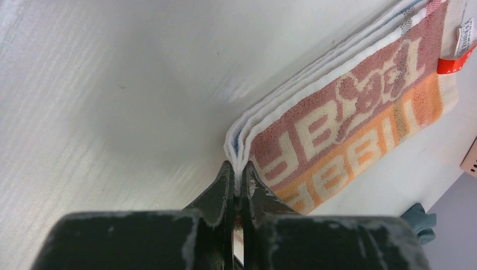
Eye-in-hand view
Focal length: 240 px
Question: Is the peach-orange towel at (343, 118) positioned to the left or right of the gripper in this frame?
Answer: Right.

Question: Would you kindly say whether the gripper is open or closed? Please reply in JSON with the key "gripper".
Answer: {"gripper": "closed"}

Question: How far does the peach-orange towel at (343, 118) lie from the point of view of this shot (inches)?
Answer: About 7.1 inches.

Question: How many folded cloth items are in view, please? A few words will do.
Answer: Just one

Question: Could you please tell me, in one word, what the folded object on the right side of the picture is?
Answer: Towel

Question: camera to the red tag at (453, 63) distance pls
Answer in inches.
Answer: About 8.0 inches.

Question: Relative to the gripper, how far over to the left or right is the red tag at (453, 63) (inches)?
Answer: Right by 7.1 inches.

